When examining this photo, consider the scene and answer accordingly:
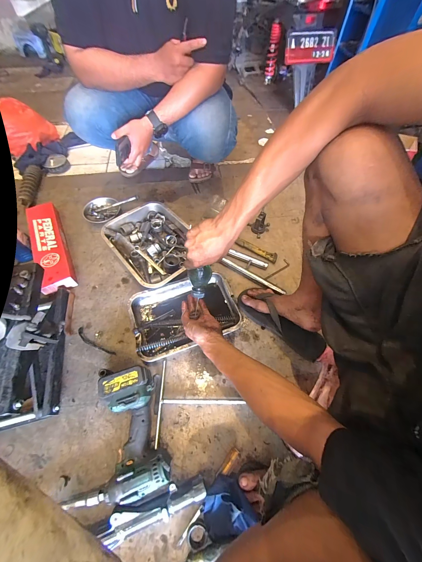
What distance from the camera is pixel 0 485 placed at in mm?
73

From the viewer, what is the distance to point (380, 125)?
0.790 feet

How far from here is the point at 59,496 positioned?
0.463 metres

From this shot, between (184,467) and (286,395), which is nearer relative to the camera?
(286,395)

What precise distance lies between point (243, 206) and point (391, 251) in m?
0.206

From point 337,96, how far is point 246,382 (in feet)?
1.295

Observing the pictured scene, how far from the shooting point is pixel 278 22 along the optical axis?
1.350 meters

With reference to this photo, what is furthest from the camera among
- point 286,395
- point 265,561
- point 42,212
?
point 42,212

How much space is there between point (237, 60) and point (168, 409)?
2.850 metres

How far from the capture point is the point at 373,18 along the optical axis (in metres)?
1.123

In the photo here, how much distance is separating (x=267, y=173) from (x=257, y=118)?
148.9 centimetres

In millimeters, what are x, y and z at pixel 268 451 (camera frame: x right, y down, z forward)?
(136, 401, 515)

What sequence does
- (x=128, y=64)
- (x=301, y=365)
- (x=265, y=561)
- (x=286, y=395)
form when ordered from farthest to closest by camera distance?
(x=128, y=64) → (x=301, y=365) → (x=286, y=395) → (x=265, y=561)

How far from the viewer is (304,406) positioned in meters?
0.305

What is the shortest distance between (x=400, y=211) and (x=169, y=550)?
705 millimetres

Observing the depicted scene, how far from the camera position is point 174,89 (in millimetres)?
660

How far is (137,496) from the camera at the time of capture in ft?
1.409

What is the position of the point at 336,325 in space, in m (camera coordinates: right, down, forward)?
(0.211, 0.076, 0.371)

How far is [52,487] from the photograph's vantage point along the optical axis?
47.3 centimetres

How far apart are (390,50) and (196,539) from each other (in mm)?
800

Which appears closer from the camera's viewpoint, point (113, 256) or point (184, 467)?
point (184, 467)

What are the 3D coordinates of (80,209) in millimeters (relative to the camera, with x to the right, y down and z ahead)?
(-572, -313, 964)
